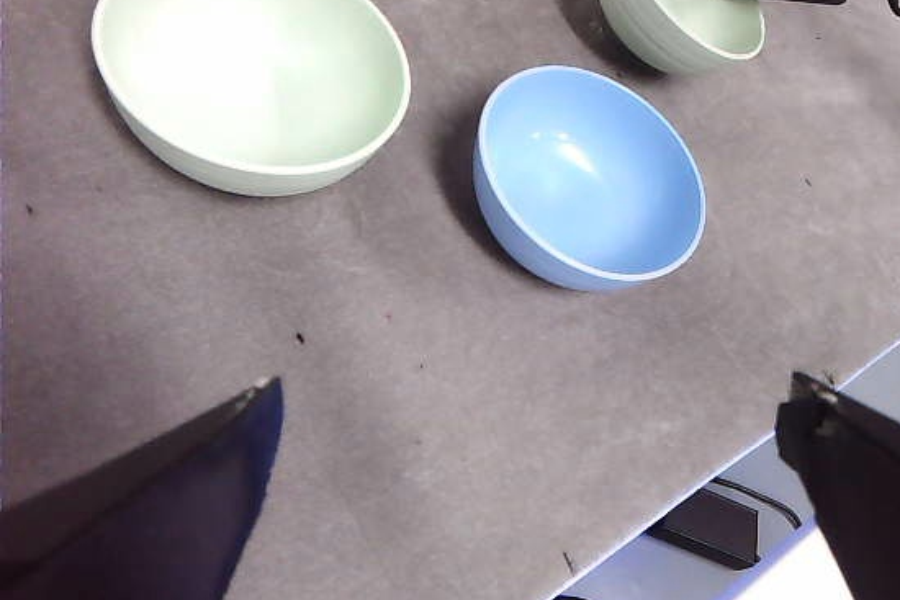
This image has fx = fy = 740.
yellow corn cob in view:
no
forward TCP travel left to the blue bowl:
326 millimeters
